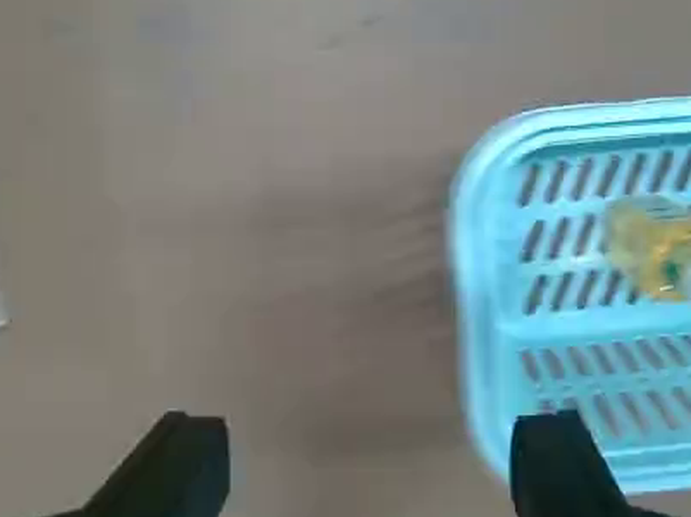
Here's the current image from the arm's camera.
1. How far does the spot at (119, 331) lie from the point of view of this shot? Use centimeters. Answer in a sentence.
The picture puts the spot at (119, 331) at a depth of 58.8cm.
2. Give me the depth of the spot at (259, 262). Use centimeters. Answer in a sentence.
Looking through the camera, the spot at (259, 262) is about 56.3cm away.
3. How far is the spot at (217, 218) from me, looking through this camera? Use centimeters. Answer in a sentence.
From the viewpoint of this photo, the spot at (217, 218) is 55.5cm away.
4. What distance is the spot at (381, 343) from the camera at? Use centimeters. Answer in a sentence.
The camera is separated from the spot at (381, 343) by 57.4cm.
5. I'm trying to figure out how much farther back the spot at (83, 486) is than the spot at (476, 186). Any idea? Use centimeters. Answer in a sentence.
The depth of the spot at (83, 486) exceeds that of the spot at (476, 186) by 27.5cm.
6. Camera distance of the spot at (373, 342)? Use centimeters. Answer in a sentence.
The spot at (373, 342) appears at a camera distance of 57.5cm.
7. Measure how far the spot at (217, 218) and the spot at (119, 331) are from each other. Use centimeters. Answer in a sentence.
The spot at (217, 218) and the spot at (119, 331) sit about 13.1cm from each other.
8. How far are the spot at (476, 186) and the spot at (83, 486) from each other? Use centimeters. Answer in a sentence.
The estimated distance from the spot at (83, 486) to the spot at (476, 186) is 47.3cm.
